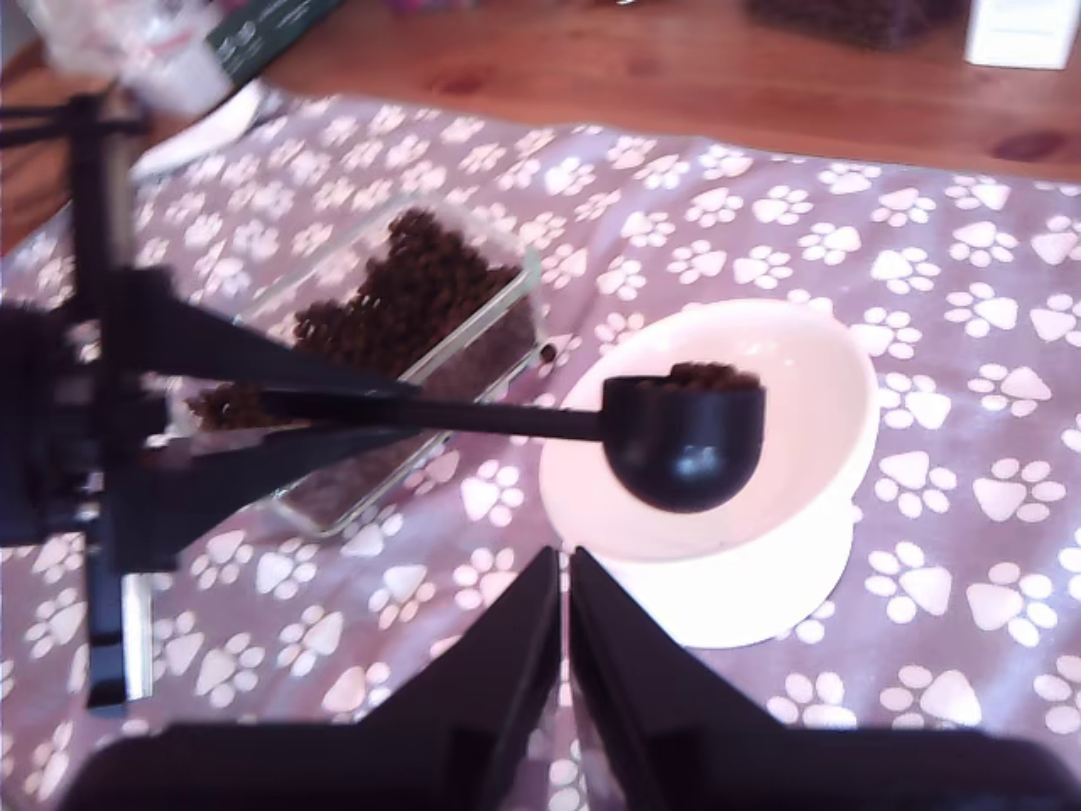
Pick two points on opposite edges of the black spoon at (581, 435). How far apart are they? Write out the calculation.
Actual span ≈ 15.1 cm
Endpoints: (261, 402), (759, 454)
Span in the image = √((759 - 261)² + (454 - 402)²) = 501 px
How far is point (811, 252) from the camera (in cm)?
42.0
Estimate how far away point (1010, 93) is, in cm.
46.6
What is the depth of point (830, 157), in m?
0.465
